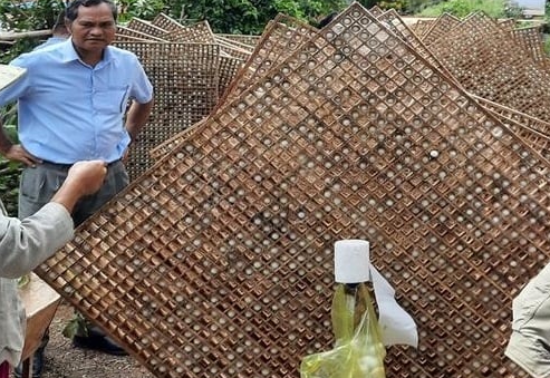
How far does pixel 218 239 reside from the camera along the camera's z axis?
8.46 feet

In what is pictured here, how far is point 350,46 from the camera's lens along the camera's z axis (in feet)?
8.13

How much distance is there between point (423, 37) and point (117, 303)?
5.67 meters

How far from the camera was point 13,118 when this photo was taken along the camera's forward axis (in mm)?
6046

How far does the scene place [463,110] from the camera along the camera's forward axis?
2460 mm

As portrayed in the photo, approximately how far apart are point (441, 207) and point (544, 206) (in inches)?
11.8

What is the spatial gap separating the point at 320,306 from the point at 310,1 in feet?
45.2

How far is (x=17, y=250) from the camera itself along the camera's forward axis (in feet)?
6.95

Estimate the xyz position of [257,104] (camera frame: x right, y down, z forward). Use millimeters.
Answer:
(-53, -255, 2524)

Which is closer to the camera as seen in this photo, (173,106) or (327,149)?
(327,149)

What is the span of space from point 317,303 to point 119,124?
2.18 metres

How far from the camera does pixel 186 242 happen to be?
2578 mm

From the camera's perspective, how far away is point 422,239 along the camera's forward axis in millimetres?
2483

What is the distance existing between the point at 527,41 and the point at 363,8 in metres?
6.10

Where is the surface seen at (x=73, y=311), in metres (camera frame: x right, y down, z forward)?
(-1.27, 0.77, 5.29)

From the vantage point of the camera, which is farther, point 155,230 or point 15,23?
point 15,23

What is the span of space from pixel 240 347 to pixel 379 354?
54 centimetres

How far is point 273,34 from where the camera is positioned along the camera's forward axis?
327cm

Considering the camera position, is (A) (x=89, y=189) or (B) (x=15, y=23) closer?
(A) (x=89, y=189)

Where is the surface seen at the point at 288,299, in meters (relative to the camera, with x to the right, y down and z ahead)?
(0.04, 0.34, 2.56)

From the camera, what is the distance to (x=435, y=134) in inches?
97.2
